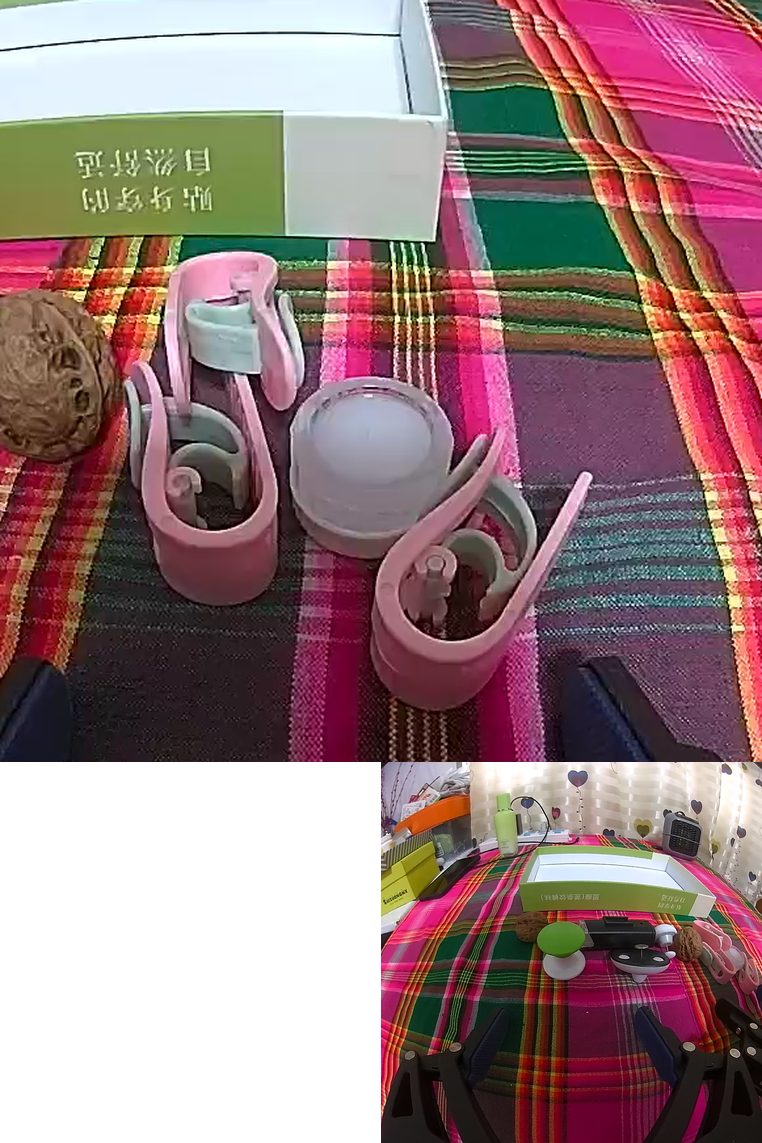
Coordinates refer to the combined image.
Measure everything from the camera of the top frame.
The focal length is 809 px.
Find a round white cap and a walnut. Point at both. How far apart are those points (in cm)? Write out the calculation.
Round white cap: pixel (375, 458), depth ≈ 13.2 cm
Walnut: pixel (42, 376), depth ≈ 13.4 cm
Gap across the image ≈ 5.9 cm
Depth gap = 13.4 − 13.2 = 0.2 cm
Distance = √(gap across the image² + depth gap²) = √(5.9² + 0.2²) = 5.9 cm
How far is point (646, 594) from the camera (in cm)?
13.0
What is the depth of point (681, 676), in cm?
12.0
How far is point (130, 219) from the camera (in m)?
0.193
